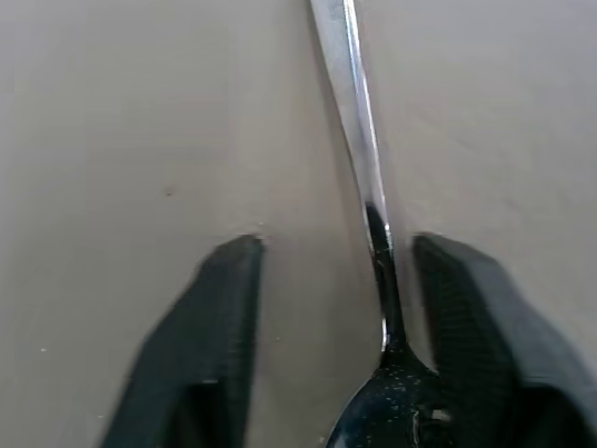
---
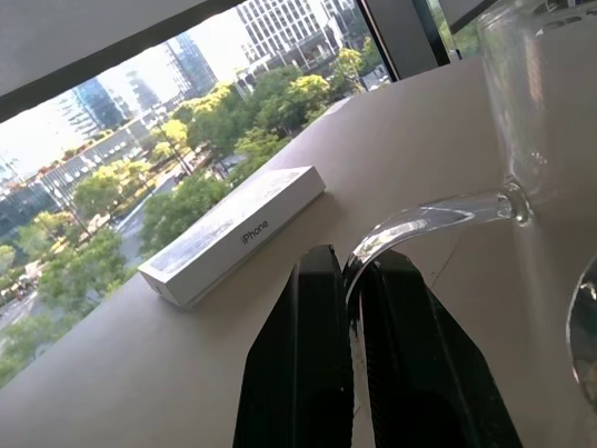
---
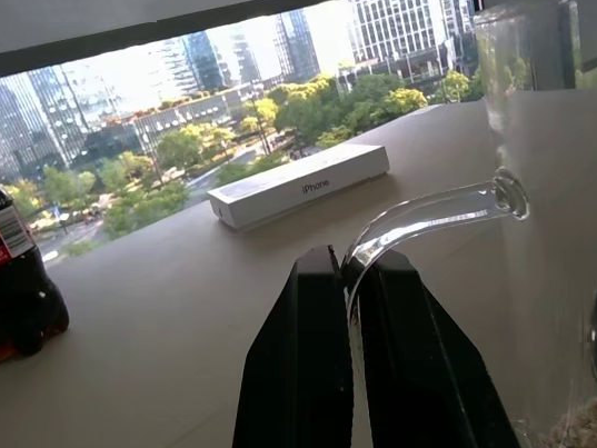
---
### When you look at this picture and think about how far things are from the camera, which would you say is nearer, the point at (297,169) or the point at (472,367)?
point at (472,367)

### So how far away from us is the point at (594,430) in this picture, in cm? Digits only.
11.2

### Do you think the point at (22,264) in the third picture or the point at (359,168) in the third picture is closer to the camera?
point at (22,264) in the third picture

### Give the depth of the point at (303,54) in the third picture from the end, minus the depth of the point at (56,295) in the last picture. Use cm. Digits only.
-19.0

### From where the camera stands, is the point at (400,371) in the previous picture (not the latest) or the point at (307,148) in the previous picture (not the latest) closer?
point at (400,371) in the previous picture (not the latest)

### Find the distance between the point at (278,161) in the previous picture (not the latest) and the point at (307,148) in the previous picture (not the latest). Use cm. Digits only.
5.5

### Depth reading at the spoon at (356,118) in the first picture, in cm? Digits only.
11.0

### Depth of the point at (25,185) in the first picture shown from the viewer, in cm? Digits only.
11.1

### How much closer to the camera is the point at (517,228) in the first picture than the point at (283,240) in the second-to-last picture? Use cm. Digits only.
32.8

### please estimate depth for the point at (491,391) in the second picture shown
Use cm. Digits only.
6.3

